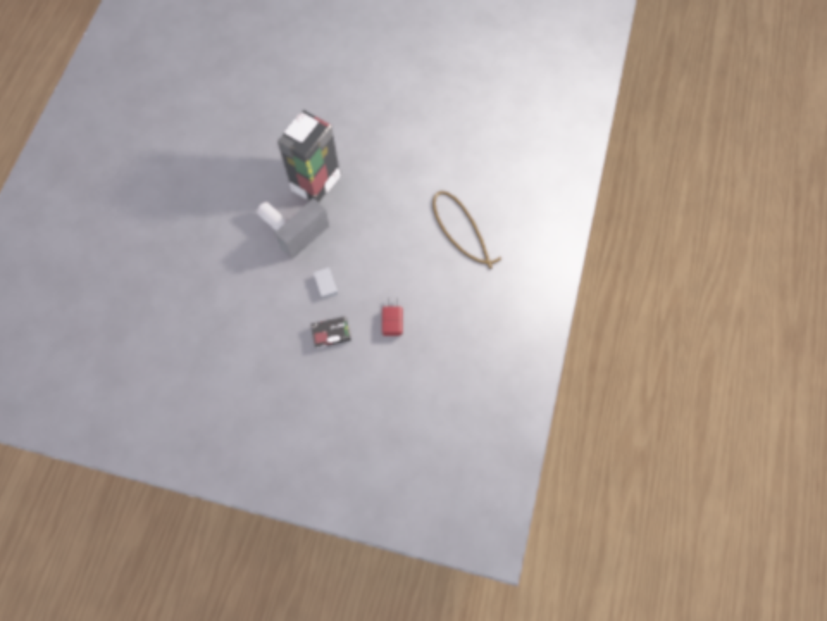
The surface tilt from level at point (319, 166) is 90 deg.
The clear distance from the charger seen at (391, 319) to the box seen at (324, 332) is 5 centimeters.
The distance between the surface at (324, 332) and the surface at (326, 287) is 7 centimeters.
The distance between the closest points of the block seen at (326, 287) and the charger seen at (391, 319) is 7 centimeters.
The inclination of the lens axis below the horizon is 68 deg.
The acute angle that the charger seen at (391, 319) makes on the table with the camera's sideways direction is 90 deg.
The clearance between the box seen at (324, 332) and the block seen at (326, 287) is 4 centimeters.
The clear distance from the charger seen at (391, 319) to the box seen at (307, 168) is 20 centimeters.
